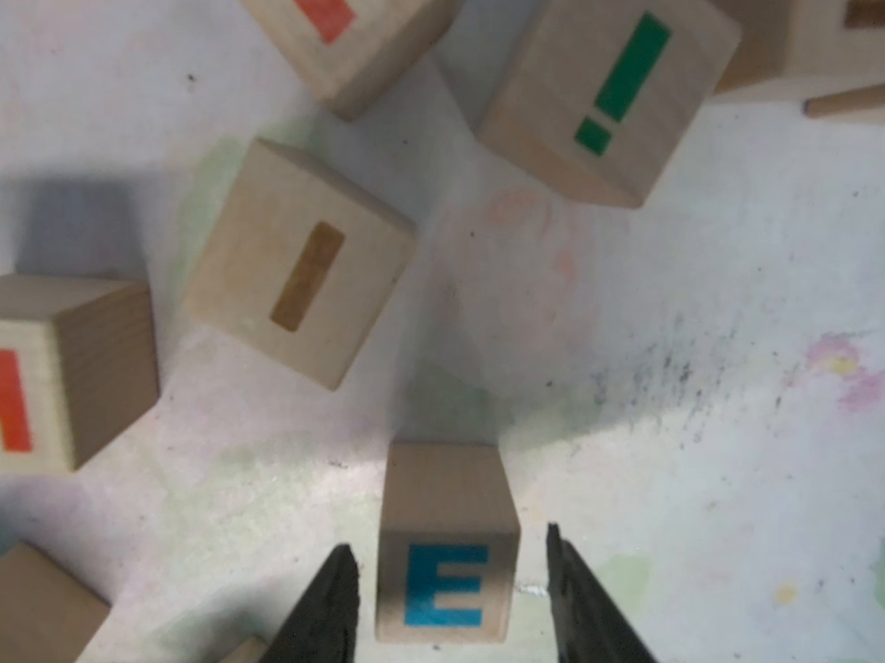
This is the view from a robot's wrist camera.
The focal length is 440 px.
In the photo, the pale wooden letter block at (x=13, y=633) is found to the left of the gripper.
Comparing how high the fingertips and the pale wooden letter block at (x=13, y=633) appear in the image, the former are higher.
